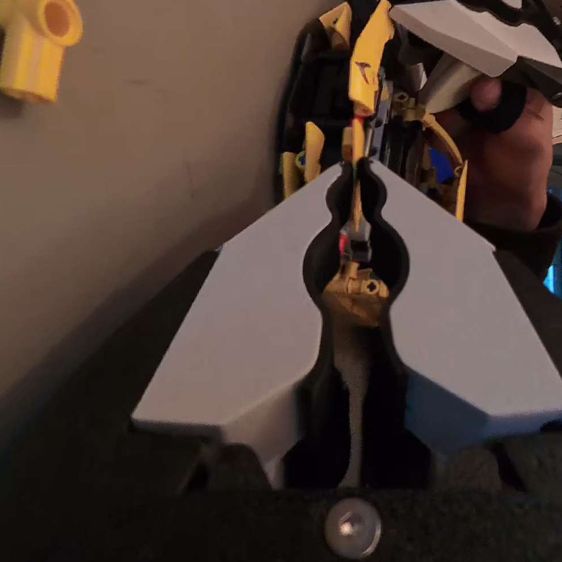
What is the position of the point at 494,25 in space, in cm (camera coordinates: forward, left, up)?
(17.8, -9.7, 11.7)

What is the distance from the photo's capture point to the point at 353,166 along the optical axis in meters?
0.134

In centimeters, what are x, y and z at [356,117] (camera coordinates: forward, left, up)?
(15.0, -2.7, 5.8)

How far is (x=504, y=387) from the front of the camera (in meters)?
0.067

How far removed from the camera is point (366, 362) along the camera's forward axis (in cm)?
38.6

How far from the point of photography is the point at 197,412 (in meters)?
0.072

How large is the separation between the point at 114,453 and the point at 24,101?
55 millimetres

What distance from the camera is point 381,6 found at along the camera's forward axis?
172 mm

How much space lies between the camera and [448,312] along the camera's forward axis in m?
0.079

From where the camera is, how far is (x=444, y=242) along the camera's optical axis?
0.093m

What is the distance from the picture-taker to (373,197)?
11.7 cm

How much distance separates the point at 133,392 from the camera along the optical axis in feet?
0.251

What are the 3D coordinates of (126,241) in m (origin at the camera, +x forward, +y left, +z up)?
(0.106, 0.031, 0.010)
